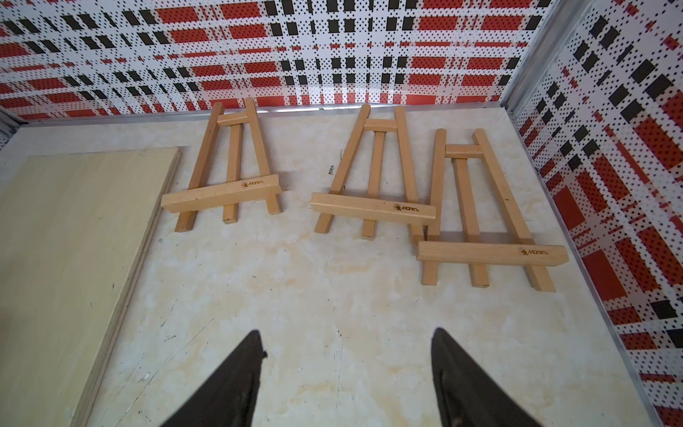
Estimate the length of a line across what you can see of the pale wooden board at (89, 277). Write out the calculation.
Physical span ≈ 42.8 cm
Edges: (89, 153), (89, 410)
Span in pixels = 410 - 153 = 257 px
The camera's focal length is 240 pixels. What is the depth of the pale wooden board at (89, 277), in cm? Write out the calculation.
Distance = focal length * physical span / span in pixels = 240 * 42.8 / 257 = 40.0 cm
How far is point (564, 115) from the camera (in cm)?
42.9
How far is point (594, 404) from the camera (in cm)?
28.4
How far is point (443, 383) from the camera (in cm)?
8.7
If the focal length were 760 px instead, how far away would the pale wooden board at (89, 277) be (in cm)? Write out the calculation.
Distance = focal length * physical span / span in pixels = 760 * 42.8 / 257 = 126.6 cm
